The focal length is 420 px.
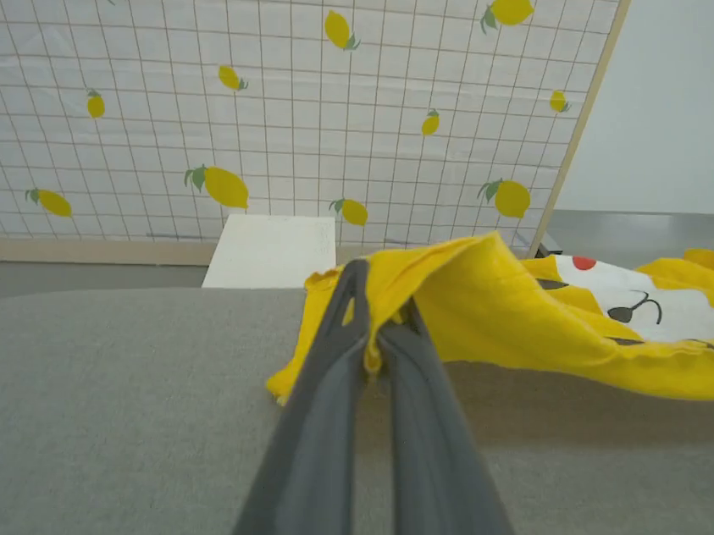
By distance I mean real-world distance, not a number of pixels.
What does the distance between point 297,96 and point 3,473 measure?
63.4 centimetres

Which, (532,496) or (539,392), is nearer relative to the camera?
(532,496)

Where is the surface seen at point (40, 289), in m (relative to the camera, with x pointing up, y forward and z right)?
(-0.045, 0.822, -0.640)

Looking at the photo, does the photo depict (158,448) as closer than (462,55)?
Yes

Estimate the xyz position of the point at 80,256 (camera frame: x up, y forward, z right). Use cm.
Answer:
(2.5, 87.7, -59.5)

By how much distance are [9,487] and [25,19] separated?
699mm

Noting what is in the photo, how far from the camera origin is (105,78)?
65.3 centimetres

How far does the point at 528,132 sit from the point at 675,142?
535 mm

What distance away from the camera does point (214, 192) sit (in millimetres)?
803

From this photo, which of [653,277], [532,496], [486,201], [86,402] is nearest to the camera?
[532,496]

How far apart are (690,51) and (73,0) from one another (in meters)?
1.205

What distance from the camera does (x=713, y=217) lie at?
3.853ft

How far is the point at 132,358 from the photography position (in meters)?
0.291

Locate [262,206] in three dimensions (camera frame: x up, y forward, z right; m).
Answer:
(0.126, 0.832, -0.190)

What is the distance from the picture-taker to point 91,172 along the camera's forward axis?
75.6cm

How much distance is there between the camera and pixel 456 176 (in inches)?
32.30

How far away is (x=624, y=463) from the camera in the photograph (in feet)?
0.813

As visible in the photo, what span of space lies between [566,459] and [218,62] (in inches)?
27.58

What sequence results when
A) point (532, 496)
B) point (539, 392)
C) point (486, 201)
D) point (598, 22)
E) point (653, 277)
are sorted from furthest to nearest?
point (486, 201) → point (598, 22) → point (653, 277) → point (539, 392) → point (532, 496)

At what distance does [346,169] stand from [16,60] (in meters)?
0.573

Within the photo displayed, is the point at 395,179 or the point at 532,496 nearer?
the point at 532,496

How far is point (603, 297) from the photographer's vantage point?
343mm

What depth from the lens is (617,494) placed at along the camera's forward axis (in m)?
0.233
